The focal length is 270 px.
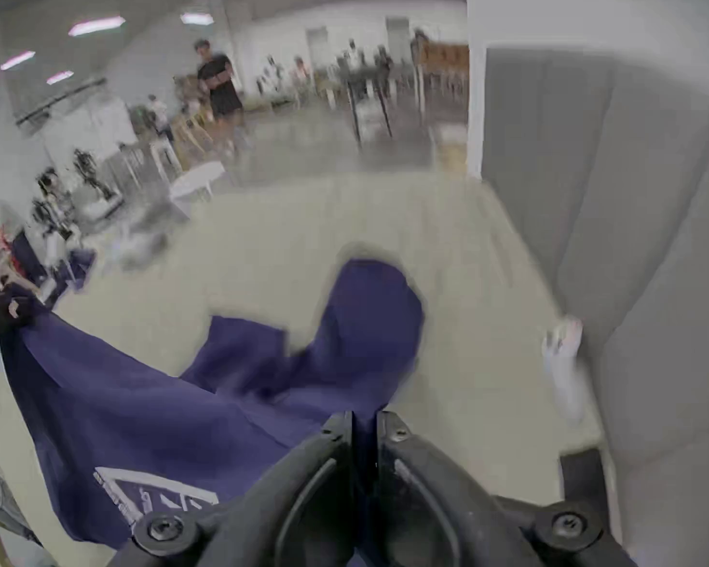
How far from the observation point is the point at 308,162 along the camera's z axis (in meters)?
2.480

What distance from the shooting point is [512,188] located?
52.4 centimetres

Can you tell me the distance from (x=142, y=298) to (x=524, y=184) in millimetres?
908

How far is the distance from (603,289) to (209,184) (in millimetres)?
1462

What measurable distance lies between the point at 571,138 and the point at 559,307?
10.64 inches

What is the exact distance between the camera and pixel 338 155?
2489 millimetres

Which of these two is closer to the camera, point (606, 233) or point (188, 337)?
point (606, 233)

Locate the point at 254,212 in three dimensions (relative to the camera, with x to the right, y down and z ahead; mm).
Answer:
(-287, -205, 740)

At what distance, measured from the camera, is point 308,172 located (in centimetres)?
226.0

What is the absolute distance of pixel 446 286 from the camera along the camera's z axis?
440 mm

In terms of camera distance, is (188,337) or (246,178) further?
(246,178)

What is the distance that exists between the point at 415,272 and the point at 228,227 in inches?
20.89

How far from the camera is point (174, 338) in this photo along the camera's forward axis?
0.447m

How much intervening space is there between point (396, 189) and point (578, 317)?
1.772 feet

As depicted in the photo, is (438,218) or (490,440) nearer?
(490,440)

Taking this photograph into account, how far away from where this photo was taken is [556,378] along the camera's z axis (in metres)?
0.283

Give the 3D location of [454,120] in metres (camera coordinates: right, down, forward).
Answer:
(1.289, -2.166, 3.067)

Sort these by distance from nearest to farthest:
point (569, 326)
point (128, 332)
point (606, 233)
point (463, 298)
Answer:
1. point (606, 233)
2. point (569, 326)
3. point (463, 298)
4. point (128, 332)

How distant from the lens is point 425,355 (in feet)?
1.180

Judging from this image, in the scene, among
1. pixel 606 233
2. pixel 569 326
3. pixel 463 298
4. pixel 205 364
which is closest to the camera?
pixel 606 233

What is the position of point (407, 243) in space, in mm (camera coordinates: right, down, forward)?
(104, -81, 535)

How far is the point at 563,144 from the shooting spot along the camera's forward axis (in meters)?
0.299

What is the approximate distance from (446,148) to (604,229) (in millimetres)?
2414
